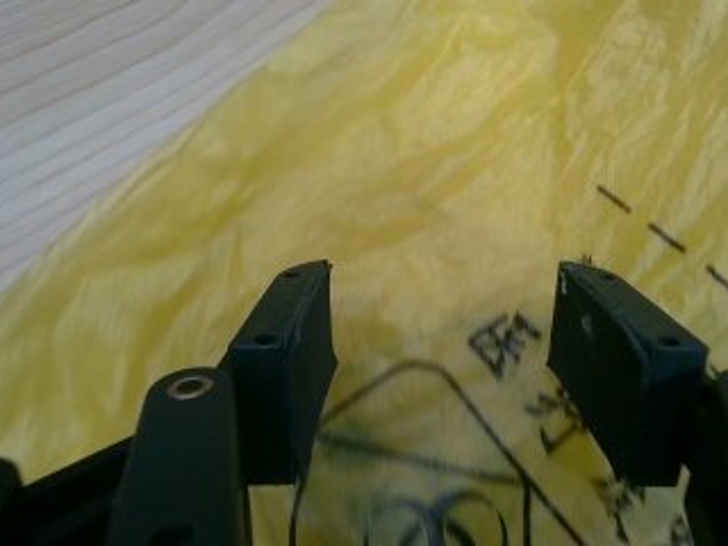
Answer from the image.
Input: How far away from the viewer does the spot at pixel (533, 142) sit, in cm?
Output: Around 11.4 centimeters.
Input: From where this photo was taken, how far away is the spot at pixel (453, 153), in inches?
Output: Roughly 4.5 inches.
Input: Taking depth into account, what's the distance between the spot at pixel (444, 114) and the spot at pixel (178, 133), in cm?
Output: Close to 6.9 centimeters.
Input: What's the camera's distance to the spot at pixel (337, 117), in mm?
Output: About 116 millimeters from the camera.
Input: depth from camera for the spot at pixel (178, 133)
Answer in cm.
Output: The spot at pixel (178, 133) sits about 13.2 centimeters away.
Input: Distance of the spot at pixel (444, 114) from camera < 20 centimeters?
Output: Yes.
